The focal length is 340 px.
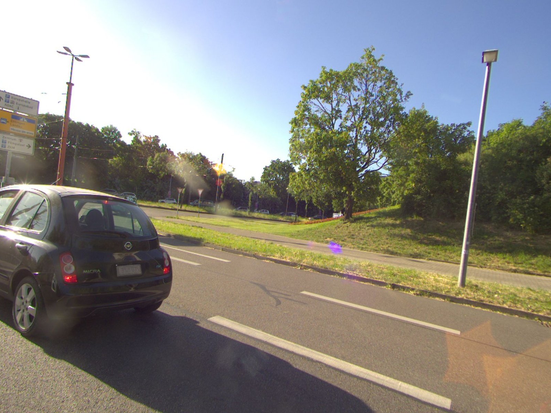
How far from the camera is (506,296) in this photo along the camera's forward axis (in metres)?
8.75

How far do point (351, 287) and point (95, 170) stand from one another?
216 ft

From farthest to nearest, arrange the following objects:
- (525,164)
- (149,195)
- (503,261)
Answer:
(149,195), (525,164), (503,261)

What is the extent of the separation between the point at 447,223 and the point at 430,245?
10.4 feet

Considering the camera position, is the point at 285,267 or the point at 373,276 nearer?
the point at 373,276

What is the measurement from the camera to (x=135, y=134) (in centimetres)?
7456

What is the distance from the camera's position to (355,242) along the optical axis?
19268 millimetres

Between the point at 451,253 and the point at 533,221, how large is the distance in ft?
14.9

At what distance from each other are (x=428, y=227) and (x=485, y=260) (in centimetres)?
486

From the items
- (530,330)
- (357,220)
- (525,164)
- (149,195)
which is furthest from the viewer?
(149,195)

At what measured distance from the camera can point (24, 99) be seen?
20.0 meters

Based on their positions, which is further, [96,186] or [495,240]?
[96,186]

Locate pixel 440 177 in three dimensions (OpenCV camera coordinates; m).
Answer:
(9.96, -1.66, 21.02)

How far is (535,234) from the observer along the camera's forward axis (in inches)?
666

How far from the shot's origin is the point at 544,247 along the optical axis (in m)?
15.7

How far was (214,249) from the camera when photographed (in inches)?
498

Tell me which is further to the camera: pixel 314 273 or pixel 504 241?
pixel 504 241

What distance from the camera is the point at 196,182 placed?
7387 centimetres

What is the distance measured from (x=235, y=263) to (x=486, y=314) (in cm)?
633

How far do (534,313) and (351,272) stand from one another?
434 cm

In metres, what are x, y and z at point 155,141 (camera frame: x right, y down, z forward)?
(-27.38, -14.29, 77.06)

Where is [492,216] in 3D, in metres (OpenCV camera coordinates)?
(11.61, 0.54, 18.68)

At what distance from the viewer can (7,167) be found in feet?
193
